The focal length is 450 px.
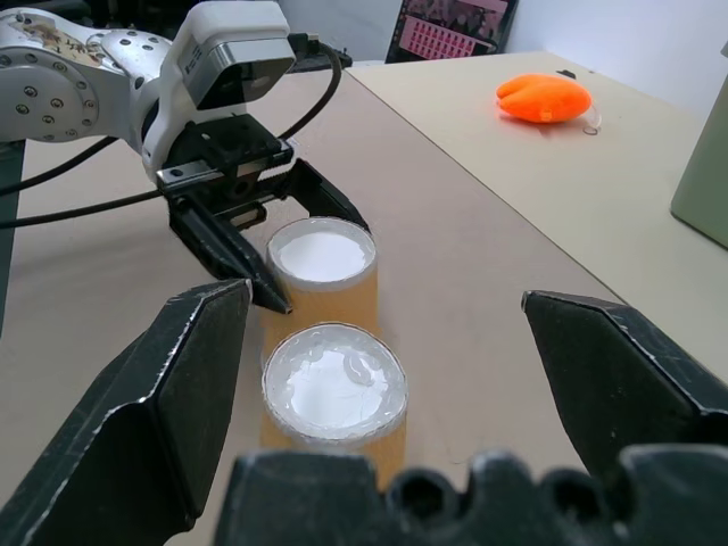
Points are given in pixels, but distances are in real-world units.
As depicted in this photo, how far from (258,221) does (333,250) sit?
84 mm

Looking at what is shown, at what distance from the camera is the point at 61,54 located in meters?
0.235

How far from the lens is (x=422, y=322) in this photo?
0.965 ft

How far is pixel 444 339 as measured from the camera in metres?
0.284

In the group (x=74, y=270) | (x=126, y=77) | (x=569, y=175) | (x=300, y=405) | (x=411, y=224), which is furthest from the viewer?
(x=569, y=175)

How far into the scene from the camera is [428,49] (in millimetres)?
1023

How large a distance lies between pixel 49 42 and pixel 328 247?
18.4 cm

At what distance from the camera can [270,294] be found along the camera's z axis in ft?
0.648

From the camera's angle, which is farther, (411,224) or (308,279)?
(411,224)

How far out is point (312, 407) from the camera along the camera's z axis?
0.154 m

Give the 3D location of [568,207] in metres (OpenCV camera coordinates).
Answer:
(0.188, -0.058, 0.413)

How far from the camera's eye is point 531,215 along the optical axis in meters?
0.399

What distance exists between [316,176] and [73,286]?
0.584 feet

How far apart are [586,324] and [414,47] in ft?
3.647

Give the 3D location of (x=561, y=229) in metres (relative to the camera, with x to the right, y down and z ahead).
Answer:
(0.170, -0.036, 0.386)

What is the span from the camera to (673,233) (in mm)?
391

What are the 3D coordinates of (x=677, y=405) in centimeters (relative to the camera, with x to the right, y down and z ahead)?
(4.2, 1.8, 6.0)

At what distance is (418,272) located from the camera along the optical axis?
0.330 metres

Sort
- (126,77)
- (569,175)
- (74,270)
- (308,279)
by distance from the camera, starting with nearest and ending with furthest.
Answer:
(308,279) < (126,77) < (74,270) < (569,175)

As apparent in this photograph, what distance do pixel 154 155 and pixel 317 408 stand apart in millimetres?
165

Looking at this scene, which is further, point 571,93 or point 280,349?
point 571,93

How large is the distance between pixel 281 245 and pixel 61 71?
0.507 feet

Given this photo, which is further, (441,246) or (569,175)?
(569,175)
